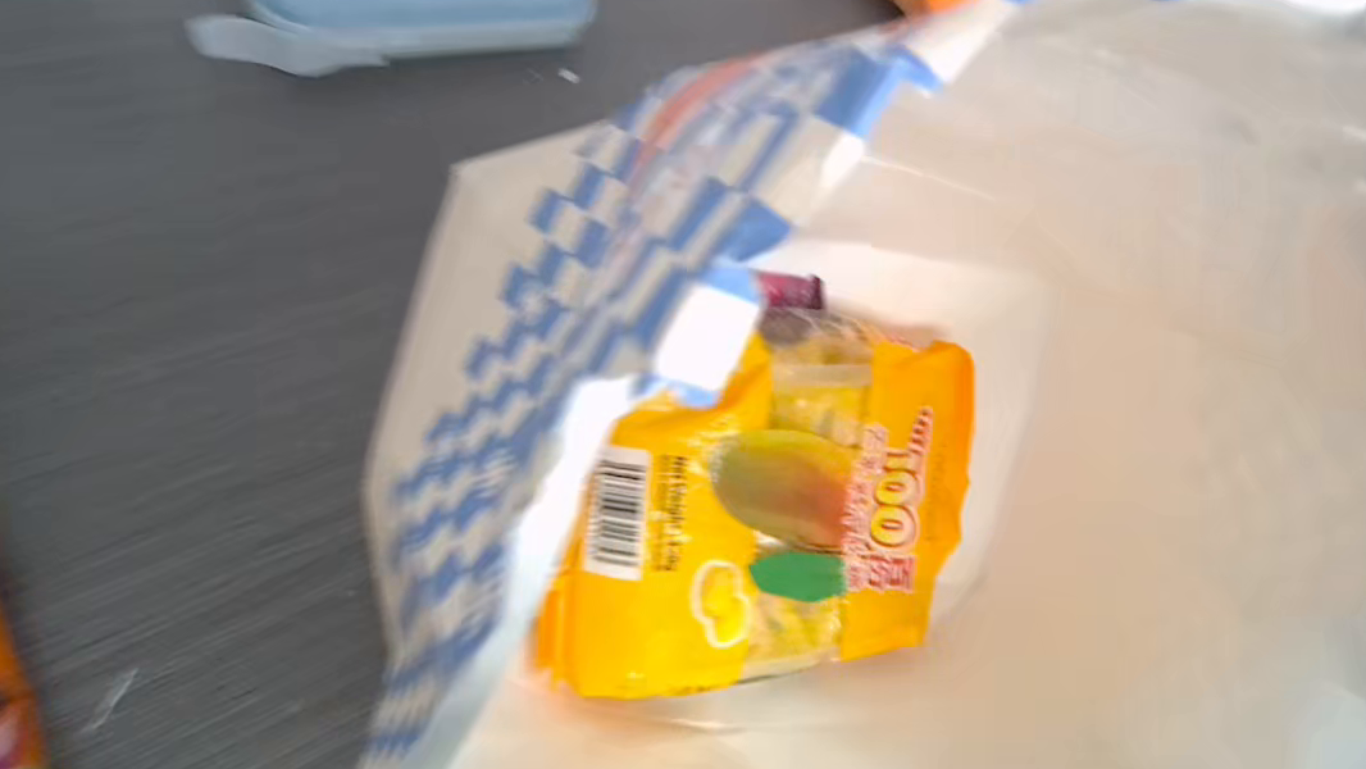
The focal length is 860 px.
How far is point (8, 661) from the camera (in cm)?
29.9
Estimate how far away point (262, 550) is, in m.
0.353
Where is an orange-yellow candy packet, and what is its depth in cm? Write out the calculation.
Pixel: (770, 526)
Opposite edges: (722, 686), (814, 313)
Apparent size = √((814 − 722)² + (686 − 313)²) = 384 px
Actual size ≈ 13.3 cm
Distance = focal length × actual size ÷ apparent size = 860 × 13.3 ÷ 384 = 29.8 cm
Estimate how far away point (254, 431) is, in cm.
37.1
